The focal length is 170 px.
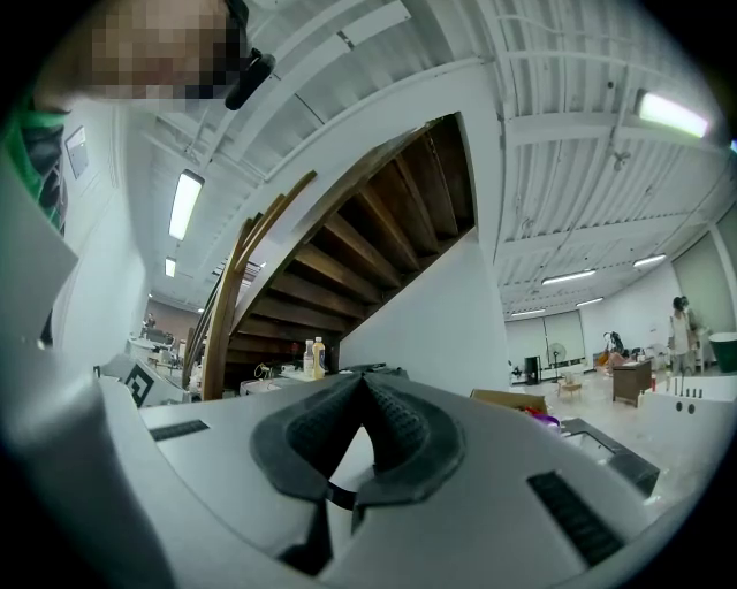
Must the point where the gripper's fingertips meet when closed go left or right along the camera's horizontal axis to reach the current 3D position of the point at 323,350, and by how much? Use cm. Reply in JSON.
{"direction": "left", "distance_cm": 23.2}

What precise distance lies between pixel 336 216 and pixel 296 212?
0.618 meters

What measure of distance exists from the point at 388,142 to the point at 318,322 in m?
1.643

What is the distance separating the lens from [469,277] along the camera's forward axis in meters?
1.663

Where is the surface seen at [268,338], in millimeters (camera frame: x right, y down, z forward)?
(-1053, 512, 1680)

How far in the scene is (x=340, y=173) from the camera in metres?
1.071

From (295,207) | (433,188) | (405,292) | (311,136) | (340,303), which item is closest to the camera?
(311,136)

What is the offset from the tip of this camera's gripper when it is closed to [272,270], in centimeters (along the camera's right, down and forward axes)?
(-60.8, -18.2, 93.2)

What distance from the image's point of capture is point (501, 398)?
908 mm

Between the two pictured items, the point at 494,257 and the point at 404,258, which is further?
the point at 494,257

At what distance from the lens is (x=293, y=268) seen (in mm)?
1244

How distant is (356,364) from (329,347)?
42.2 centimetres

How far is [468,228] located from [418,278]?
79.5 centimetres

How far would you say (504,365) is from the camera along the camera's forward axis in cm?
141.5

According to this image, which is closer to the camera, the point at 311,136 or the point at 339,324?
the point at 311,136

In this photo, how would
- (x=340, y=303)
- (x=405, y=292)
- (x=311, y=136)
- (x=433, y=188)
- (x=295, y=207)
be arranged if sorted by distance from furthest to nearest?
(x=405, y=292)
(x=340, y=303)
(x=295, y=207)
(x=433, y=188)
(x=311, y=136)

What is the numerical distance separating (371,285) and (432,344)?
86.8 centimetres

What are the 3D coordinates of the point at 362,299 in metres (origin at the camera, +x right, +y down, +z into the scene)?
(-0.058, 0.093, 1.842)

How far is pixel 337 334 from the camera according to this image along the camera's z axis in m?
2.145

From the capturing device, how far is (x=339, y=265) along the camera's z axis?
1388 mm

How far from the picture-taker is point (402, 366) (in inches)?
67.92

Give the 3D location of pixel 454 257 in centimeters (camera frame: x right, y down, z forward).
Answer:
(94.5, -37.0, 176.6)

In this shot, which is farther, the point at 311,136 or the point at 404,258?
the point at 404,258

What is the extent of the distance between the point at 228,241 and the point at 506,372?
362.5 cm

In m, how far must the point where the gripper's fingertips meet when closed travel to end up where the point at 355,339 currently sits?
2.025

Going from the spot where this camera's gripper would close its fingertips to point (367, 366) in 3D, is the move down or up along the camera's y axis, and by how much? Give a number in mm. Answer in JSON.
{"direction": "down", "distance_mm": 590}

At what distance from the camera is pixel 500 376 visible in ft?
4.543
